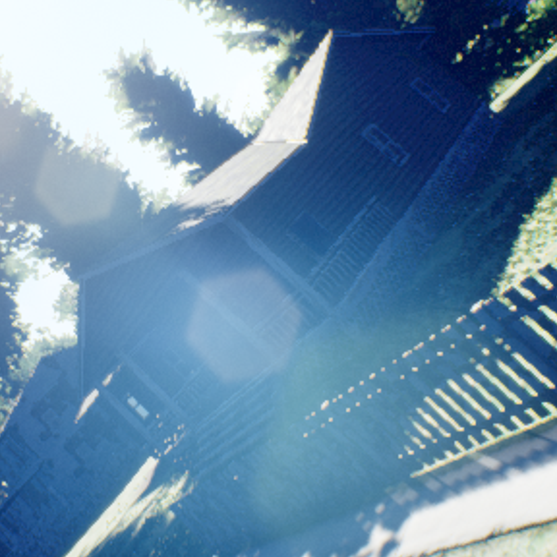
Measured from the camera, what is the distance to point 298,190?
19.6m

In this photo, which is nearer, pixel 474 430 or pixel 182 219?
pixel 474 430

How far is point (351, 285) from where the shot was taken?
15.9 meters

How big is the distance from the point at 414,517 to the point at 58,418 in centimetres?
4600

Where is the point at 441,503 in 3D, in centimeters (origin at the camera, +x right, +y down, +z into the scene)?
(157, 226, 692)

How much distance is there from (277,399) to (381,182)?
23.6 feet

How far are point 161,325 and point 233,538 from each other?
1599 cm

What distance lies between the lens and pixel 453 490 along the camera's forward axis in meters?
6.95

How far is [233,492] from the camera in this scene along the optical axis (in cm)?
1014

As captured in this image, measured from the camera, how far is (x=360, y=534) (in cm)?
776

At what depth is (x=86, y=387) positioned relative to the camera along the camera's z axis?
21.5m

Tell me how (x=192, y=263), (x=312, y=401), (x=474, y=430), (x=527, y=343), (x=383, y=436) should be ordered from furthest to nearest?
(x=192, y=263), (x=312, y=401), (x=383, y=436), (x=474, y=430), (x=527, y=343)

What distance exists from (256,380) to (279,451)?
26.8 ft

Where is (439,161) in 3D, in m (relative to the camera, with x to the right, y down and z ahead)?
(5.05, -3.90, 21.62)

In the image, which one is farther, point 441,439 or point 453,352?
point 441,439

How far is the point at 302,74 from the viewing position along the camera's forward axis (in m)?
22.5

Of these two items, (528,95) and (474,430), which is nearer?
(474,430)

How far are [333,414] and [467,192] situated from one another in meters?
13.9

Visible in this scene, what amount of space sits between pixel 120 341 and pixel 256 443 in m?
5.69

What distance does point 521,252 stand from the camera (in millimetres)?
11537

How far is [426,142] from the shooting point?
21.9 metres

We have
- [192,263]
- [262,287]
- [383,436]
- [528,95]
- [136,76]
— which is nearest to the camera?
[383,436]

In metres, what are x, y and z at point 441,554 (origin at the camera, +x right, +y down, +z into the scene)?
(1.40, 2.48, 6.21)
